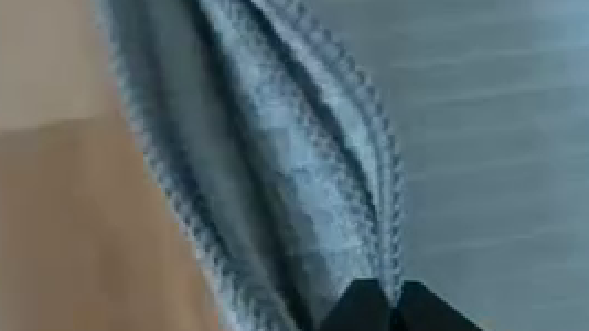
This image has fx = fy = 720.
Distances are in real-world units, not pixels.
Prompt: How far is the spot at (565, 175) to the spot at (550, 318)?
Response: About 3.3cm.

Prompt: Next, the distance between the spot at (429, 232) and the spot at (351, 310).
Response: About 6.4cm.

Prompt: The spot at (537, 243) — depth?
Response: About 15.7cm.

Prompt: Please tell me the depth of the spot at (431, 201) as seen from the camera.
Response: About 15.3cm.

Prompt: How much distance separates the camera from the spot at (351, 310)?
Response: About 9.2cm.

